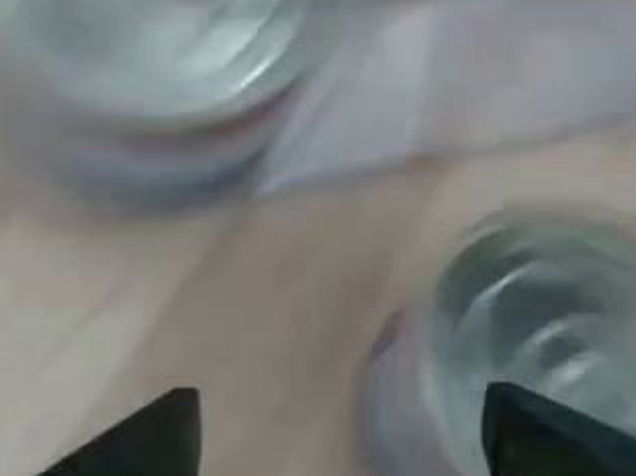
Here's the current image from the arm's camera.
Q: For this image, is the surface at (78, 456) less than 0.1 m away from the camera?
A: Yes.
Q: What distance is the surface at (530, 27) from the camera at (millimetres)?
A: Somewhere near 270 mm.
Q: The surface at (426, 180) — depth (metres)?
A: That's 0.221 m.
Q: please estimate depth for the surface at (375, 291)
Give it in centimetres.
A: Around 19.6 cm.
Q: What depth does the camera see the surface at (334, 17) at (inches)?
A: About 9.6 in.
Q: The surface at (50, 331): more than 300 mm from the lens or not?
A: No.
